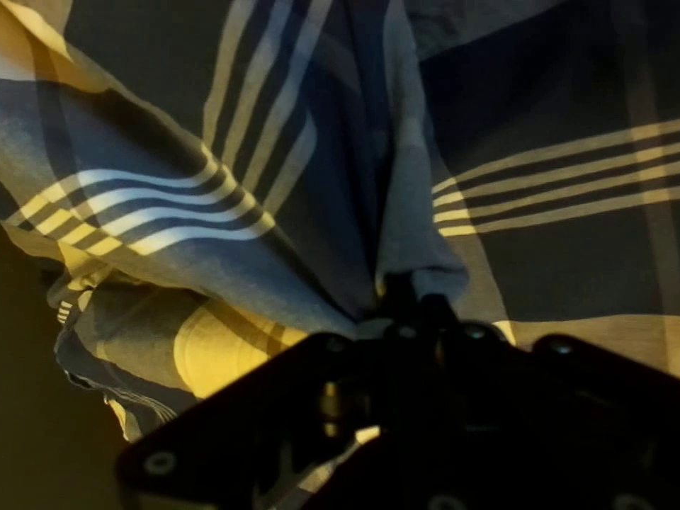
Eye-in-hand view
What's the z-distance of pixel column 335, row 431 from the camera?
approximately 0.123 m
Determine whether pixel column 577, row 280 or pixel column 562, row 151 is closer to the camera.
pixel column 562, row 151
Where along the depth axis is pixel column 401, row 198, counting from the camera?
approximately 0.152 m
